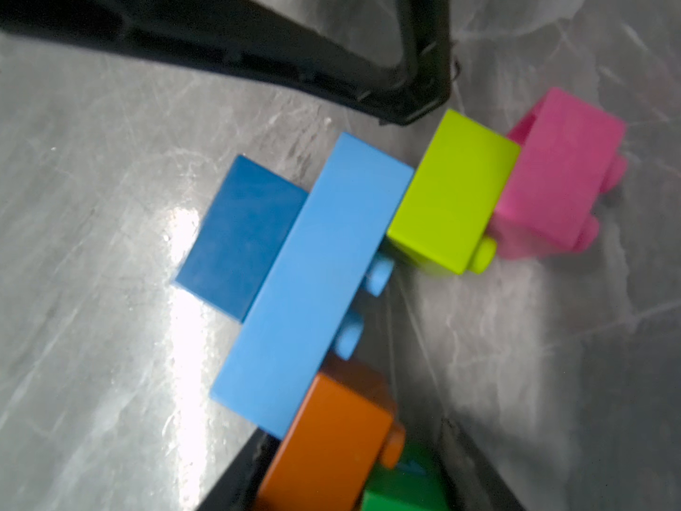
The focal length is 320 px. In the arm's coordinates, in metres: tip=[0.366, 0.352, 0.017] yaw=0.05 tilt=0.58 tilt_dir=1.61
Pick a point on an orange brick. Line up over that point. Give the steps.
Orange brick: at (346, 430)
Spot straight below the gripper: (352, 436)
Gap right in the image ~ -0.002 m
Gap up in the image ~ 0.013 m
Image right, in the arm's axes = (cos(yaw), sin(yaw)) = (cos(0.05), sin(0.05)) = (0.999, 0.050)
Image up, in the arm's axes = (-sin(yaw), cos(yaw)) = (-0.050, 0.999)
Move = gap right * image right + gap up * image up = -0.002 * (0.999, 0.050) + 0.013 * (-0.050, 0.999) = (-0.003, 0.013) m
Goal = tip + move = (0.366, 0.352) + (-0.003, 0.013) = (0.363, 0.365) m
Length of the move = sqrt((-0.003)**2 + 0.013**2) = 0.013 m
Already lined up (within 0.02 m)? 0.013 < 0.02, so yes
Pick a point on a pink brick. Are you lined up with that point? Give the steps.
Pink brick: at (569, 166)
Spot straight below the gripper: (352, 436)
Gap right in the image ~ 0.046 m
Gap up in the image ~ 0.065 m
Image right, in the arm's axes = (cos(yaw), sin(yaw)) = (cos(0.05), sin(0.05)) = (0.999, 0.050)
Image up, in the arm's axes = (-sin(yaw), cos(yaw)) = (-0.050, 0.999)
Move = gap right * image right + gap up * image up = 0.046 * (0.999, 0.050) + 0.065 * (-0.050, 0.999) = (0.043, 0.067) m
Goal = tip + move = (0.366, 0.352) + (0.043, 0.067) = (0.409, 0.419) m
Length of the move = sqrt(0.043**2 + 0.067**2) = 0.080 m
Lined up (within 0.02 m)? 0.080 >= 0.02, so no
